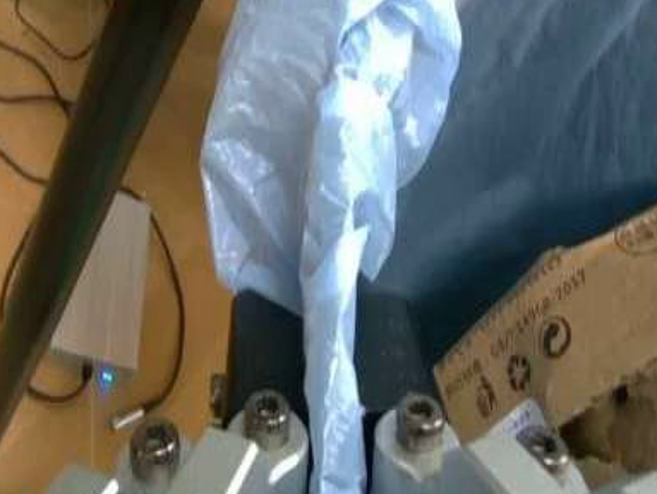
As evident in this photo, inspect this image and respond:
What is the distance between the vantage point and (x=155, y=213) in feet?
3.378

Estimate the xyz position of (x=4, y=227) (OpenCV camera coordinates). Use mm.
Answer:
(-525, -24, 845)

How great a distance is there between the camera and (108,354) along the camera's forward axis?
2.696 ft

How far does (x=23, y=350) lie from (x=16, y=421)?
36.7 cm

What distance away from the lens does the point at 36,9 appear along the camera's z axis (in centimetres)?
105.6

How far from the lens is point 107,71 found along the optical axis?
1.072 ft

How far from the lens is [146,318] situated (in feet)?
3.058

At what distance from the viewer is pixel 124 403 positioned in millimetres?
849

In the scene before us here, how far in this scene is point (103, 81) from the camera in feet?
1.087

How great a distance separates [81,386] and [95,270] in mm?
142

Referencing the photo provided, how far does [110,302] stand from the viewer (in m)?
0.859

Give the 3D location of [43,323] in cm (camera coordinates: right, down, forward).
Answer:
(-23.8, 4.8, 43.8)

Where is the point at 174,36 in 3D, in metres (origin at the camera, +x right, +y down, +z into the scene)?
(-0.090, -0.091, 0.316)

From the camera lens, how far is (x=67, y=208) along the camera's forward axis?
0.381 metres
